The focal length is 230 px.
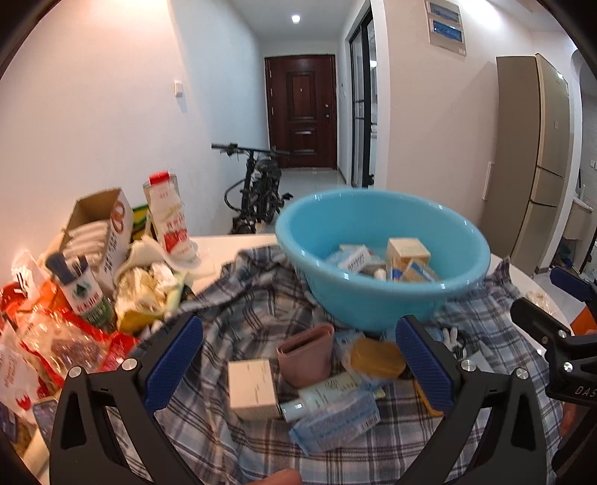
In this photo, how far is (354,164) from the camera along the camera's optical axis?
2871 millimetres

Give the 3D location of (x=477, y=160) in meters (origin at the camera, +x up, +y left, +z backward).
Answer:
(0.671, -1.365, -1.236)

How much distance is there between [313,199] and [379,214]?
134 millimetres

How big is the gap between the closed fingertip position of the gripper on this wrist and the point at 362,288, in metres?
0.077

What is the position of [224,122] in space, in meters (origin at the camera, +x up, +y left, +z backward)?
(1.088, 0.620, -1.677)

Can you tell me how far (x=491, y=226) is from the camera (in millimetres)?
1337

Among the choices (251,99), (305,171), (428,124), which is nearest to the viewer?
(428,124)

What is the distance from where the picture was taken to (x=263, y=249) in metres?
0.414

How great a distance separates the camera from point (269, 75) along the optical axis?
300.1 cm

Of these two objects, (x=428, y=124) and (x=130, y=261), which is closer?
(x=130, y=261)

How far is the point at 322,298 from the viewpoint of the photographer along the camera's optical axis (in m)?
0.282

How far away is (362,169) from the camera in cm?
238.9

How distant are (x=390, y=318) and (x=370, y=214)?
9.34 inches

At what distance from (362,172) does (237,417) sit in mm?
2627

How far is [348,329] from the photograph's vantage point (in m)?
0.275

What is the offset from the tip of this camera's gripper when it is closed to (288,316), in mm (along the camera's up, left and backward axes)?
(-54, 11, -165)

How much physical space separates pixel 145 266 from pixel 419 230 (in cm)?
50.1

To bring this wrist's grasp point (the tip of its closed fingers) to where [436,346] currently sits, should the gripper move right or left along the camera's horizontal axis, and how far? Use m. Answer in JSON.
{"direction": "right", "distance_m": 0.057}

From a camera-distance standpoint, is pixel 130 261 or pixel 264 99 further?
pixel 264 99

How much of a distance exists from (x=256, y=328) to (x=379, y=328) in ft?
0.510

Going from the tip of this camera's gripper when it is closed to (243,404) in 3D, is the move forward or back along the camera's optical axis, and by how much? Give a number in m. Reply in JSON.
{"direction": "forward", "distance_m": 0.033}

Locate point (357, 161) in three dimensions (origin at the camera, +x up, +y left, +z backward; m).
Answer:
(1.117, -0.761, -2.694)

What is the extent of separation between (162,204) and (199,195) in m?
1.127

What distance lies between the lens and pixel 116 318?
276 millimetres

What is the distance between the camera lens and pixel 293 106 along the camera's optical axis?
331.0 cm

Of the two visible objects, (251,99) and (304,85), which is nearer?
(251,99)

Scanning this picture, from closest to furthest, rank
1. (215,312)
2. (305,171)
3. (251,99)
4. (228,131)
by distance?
1. (215,312)
2. (228,131)
3. (251,99)
4. (305,171)
